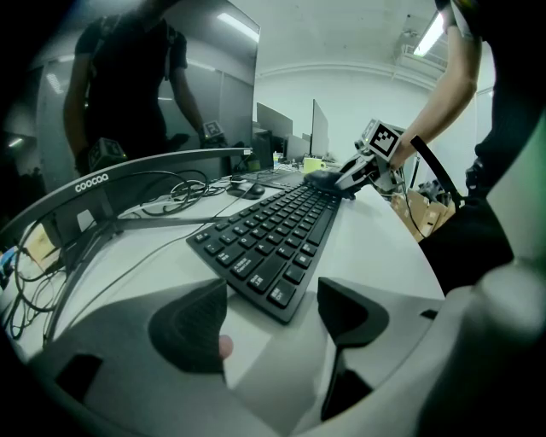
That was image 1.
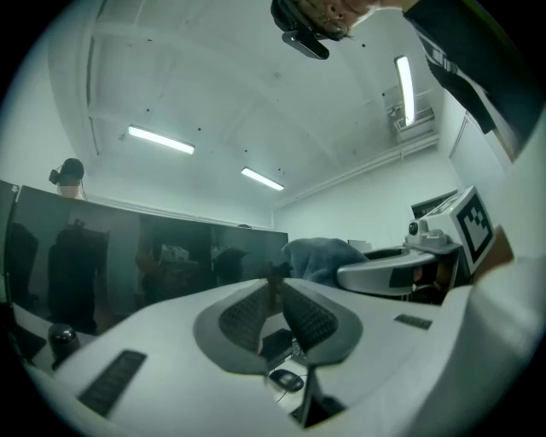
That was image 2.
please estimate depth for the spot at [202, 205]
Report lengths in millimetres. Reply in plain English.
2988 mm from the camera.
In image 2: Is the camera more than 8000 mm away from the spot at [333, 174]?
no
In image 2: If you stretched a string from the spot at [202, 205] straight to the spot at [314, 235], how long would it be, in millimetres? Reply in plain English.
Just about 3012 mm.
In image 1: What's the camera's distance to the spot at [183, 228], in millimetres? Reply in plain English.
Roughly 183 mm.
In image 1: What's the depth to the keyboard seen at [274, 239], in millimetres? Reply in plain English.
Estimated at 140 mm.
